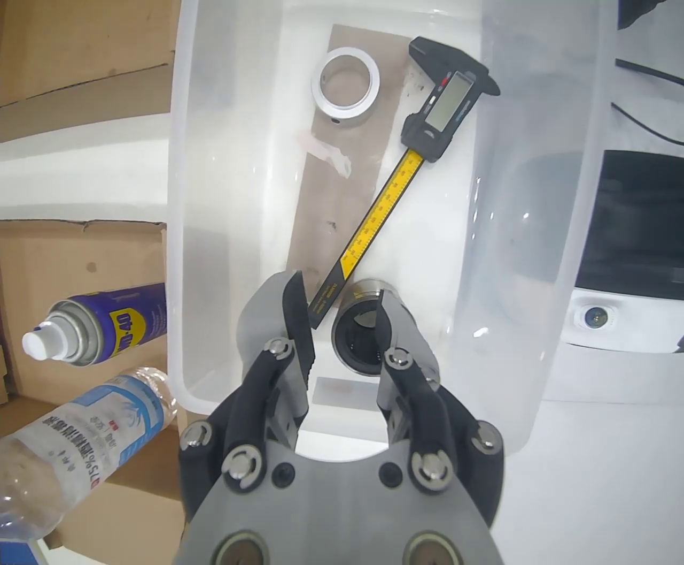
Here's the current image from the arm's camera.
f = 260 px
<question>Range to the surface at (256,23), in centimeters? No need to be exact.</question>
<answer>19</answer>
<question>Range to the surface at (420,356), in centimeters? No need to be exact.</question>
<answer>10</answer>
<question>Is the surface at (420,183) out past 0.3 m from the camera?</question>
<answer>no</answer>
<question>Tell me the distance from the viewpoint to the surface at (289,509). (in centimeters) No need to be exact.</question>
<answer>5</answer>
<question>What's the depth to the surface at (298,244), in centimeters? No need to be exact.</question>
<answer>22</answer>
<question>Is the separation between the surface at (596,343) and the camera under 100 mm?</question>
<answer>no</answer>
